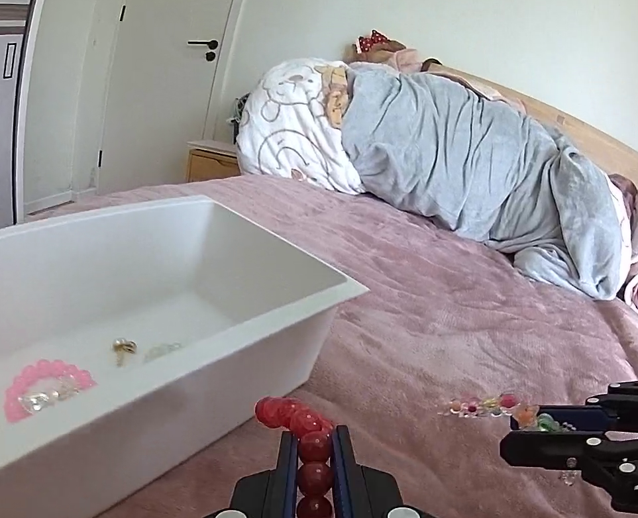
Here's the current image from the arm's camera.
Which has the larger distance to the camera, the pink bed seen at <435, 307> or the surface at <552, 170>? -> surface at <552, 170>
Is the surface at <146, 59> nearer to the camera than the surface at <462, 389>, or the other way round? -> surface at <462, 389>
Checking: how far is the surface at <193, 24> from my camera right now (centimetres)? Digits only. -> 188
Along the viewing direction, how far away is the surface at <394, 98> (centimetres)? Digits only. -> 106
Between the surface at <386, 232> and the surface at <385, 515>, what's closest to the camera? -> surface at <385, 515>
